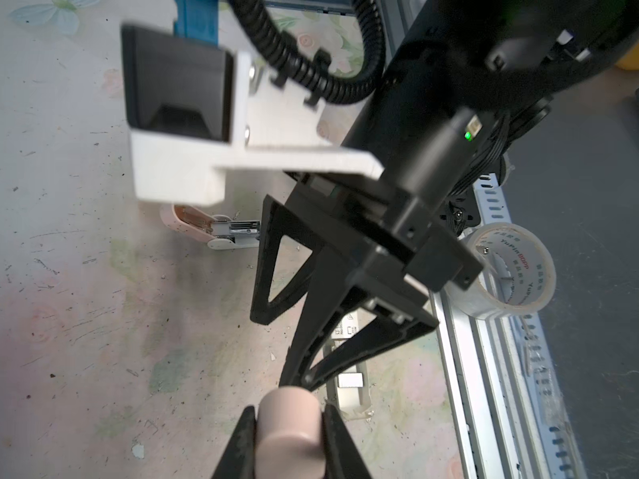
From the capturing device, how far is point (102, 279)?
239 millimetres

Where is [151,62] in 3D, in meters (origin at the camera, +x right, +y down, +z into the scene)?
(-0.046, -0.045, 0.072)

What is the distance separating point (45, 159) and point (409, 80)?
0.36m

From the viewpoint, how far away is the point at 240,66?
8.1cm

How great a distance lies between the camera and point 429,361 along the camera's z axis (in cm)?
30.1

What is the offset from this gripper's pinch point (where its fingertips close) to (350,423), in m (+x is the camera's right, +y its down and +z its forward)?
(0.042, 0.111, 0.168)

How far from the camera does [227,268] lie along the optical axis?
27.5 cm

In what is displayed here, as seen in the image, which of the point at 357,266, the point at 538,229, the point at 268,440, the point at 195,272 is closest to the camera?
the point at 268,440

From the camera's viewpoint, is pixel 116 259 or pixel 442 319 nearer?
pixel 116 259

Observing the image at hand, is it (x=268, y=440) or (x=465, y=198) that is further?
(x=465, y=198)

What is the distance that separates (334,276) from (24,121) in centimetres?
39.4

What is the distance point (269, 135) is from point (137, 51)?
1.71 inches

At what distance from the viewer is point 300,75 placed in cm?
9.8

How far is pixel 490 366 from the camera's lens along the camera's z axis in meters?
0.32

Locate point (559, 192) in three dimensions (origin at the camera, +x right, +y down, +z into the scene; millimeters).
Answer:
(335, -59, 430)

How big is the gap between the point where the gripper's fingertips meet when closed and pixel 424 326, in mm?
76

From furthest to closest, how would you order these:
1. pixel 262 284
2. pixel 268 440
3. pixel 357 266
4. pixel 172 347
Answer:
pixel 172 347 → pixel 262 284 → pixel 357 266 → pixel 268 440

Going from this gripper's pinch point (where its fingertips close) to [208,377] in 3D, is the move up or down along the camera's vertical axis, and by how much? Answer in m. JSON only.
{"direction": "down", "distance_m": 0.065}

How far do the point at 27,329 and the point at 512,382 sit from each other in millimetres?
496

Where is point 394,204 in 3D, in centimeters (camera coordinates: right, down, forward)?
(2.7, -1.1, 10.4)

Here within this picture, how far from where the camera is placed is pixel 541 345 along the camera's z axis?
1.116ft

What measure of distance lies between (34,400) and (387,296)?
0.994 feet

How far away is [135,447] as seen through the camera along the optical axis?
0.20 metres

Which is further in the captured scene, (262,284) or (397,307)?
(262,284)

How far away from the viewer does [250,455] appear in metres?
0.07

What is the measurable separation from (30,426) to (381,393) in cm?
31.7

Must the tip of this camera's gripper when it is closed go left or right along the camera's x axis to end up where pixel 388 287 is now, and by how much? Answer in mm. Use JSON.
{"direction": "right", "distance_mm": 38}
